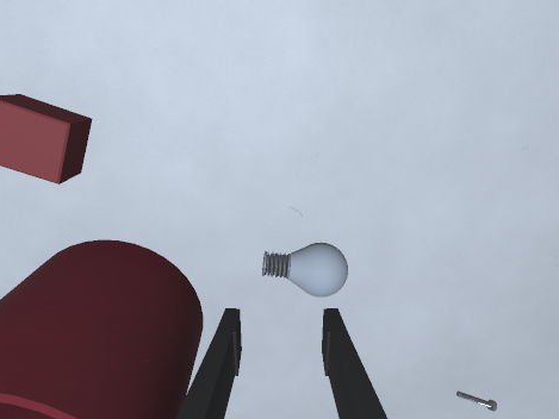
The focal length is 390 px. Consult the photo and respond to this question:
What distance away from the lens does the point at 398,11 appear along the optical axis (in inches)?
6.22

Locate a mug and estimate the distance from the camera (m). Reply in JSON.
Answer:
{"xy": [88, 346], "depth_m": 0.122}

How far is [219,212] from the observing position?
0.18 meters

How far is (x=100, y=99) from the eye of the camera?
6.53 inches

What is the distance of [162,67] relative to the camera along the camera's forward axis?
16.2 centimetres

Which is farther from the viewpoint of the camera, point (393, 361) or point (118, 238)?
point (393, 361)

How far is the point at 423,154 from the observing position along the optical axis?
17.7 cm

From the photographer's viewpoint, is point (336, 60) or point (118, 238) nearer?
point (336, 60)

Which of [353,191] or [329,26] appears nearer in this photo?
[329,26]

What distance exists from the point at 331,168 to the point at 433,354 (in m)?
0.12

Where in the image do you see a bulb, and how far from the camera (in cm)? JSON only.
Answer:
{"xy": [310, 268], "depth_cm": 17.0}

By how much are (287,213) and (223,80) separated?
6.6cm

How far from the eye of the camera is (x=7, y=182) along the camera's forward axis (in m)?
0.18

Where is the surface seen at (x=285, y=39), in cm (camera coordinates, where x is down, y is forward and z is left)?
(-7.0, 16.0, -0.2)

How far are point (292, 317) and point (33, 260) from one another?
0.13 m

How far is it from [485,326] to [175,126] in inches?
7.50

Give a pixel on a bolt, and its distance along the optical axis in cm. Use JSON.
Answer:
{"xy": [489, 404], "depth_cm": 22.2}

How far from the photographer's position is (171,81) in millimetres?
164

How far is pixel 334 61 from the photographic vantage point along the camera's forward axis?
16.3 centimetres

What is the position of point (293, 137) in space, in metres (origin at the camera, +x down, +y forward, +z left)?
(-0.032, 0.173, -0.006)

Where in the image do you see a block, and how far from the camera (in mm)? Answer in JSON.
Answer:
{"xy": [35, 137], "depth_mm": 150}
